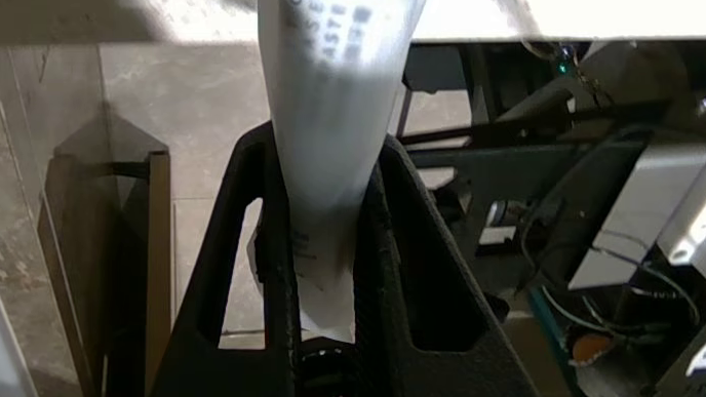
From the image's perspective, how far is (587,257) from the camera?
49.0 cm

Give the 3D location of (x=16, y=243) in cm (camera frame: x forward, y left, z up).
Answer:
(52.9, 28.4, -3.8)

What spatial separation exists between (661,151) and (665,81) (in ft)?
0.233

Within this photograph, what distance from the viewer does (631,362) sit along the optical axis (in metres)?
0.612

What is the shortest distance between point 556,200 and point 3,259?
436mm

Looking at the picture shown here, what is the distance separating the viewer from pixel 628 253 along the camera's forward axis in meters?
0.500

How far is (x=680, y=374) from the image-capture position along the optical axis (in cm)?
58.5

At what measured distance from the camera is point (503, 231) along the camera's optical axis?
461mm

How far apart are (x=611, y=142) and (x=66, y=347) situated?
0.530m

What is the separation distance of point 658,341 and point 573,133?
0.248 m

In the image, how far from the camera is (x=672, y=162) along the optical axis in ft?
1.450

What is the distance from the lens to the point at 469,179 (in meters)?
0.415

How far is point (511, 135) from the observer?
419 mm

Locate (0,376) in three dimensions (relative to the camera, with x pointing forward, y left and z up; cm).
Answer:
(63.5, 35.7, -18.1)

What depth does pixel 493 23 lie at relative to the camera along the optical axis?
264 mm

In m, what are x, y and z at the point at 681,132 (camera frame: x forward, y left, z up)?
(0.445, -0.201, 0.042)
